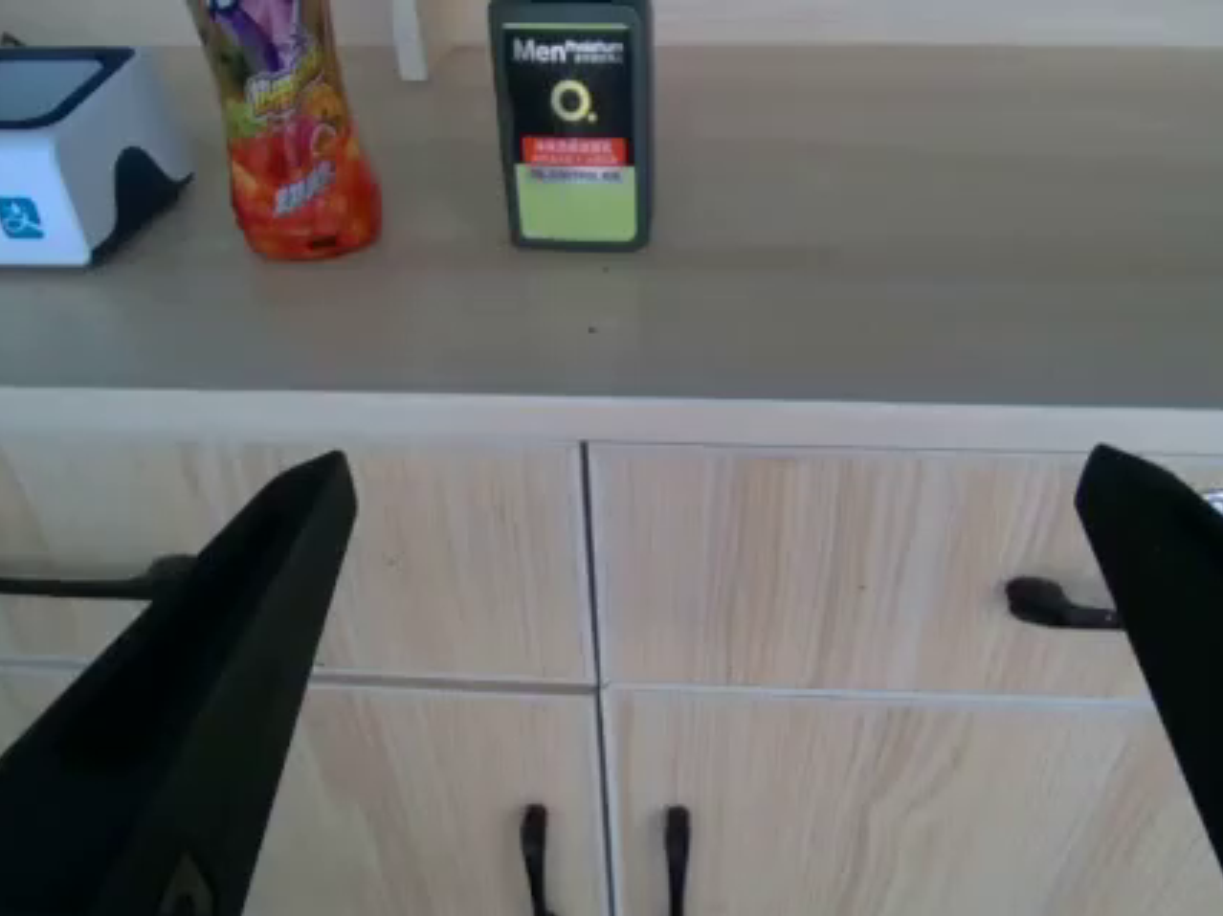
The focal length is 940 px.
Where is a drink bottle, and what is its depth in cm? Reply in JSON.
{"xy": [285, 130], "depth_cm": 37.3}
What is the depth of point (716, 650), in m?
0.416
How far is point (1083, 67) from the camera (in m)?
0.648
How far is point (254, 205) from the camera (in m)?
0.391
